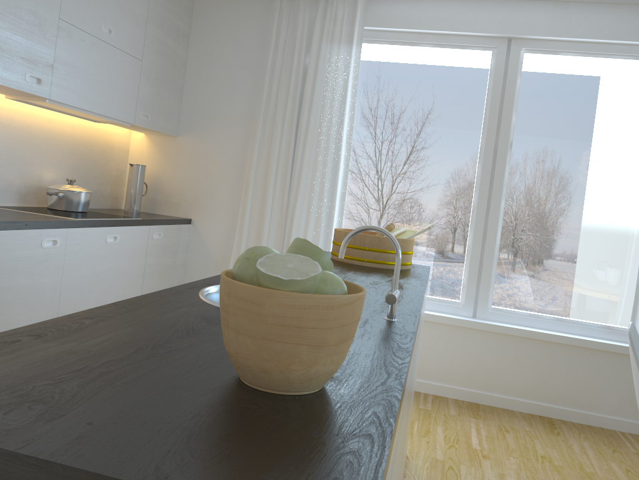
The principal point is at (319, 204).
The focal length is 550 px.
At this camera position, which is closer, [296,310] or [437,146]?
[296,310]

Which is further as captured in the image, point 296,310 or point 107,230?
point 107,230

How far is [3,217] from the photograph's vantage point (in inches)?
100

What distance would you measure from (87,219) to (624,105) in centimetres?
338

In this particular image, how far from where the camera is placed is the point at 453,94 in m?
3.85

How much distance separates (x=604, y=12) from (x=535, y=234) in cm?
150

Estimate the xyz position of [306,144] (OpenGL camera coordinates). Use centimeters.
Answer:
(-9, 42, -387)

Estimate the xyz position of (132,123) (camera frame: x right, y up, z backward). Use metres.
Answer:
(-1.22, 0.53, -3.59)

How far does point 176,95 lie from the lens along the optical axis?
13.5 ft

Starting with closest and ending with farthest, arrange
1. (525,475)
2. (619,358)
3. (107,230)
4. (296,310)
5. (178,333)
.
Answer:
(296,310)
(178,333)
(525,475)
(107,230)
(619,358)

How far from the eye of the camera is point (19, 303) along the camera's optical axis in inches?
99.6

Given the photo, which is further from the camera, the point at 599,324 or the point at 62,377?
the point at 599,324

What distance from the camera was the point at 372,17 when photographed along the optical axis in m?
3.89

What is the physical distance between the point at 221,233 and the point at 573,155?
2.52 metres

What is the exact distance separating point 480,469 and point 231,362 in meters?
2.42

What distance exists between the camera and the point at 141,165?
404cm

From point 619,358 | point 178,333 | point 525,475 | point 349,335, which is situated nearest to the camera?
point 349,335

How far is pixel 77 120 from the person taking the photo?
144 inches

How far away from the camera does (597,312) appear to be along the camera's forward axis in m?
3.63

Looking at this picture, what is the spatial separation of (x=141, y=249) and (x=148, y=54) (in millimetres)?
1294

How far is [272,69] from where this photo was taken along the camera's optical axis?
3.99 meters

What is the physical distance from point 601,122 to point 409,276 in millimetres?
2233

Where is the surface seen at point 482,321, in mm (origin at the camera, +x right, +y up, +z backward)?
(1082, -774, -3675)
